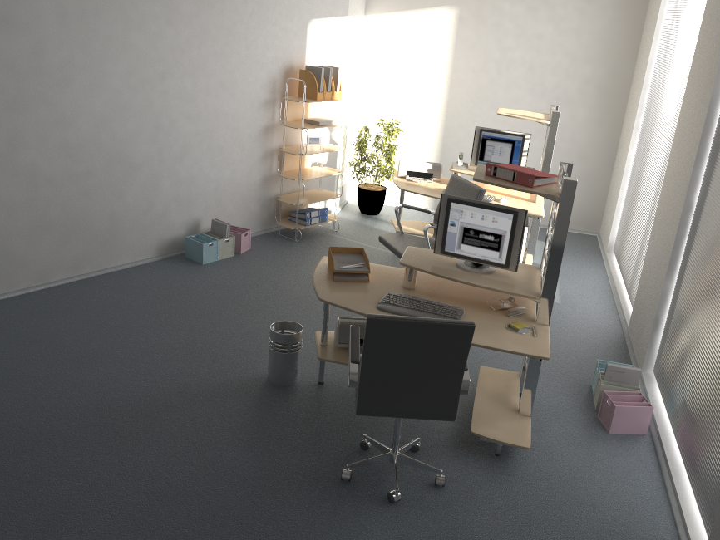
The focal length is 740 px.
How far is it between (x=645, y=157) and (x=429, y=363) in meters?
4.32

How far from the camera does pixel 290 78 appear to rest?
695 cm

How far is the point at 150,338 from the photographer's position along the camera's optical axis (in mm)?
5143

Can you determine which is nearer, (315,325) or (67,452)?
(67,452)

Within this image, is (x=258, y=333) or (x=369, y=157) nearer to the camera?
(x=258, y=333)

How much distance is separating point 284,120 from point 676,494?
497 centimetres

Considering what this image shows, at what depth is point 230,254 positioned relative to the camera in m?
6.79

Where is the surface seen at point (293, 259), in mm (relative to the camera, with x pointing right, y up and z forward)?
(-623, 97, 6877)

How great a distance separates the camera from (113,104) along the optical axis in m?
5.81

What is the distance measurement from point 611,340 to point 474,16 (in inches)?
161

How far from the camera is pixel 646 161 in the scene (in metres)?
6.68

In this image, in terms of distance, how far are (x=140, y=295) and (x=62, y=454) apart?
6.95ft

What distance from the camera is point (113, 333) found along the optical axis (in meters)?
5.16

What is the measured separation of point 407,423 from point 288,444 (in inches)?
29.6

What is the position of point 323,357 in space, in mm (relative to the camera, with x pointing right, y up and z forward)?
(-220, -535, 4498)

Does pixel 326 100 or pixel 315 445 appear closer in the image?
pixel 315 445

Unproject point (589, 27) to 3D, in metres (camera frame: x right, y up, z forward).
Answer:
(2.44, 2.59, 7.85)

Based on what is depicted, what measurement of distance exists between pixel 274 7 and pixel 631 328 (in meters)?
4.22

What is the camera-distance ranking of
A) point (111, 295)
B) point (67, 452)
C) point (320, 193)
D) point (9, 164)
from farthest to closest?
point (320, 193), point (111, 295), point (9, 164), point (67, 452)

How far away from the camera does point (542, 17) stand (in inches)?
312

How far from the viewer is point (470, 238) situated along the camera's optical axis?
4.36 m

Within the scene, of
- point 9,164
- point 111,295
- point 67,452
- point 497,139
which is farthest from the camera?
point 497,139

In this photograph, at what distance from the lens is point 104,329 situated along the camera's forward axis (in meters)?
5.21
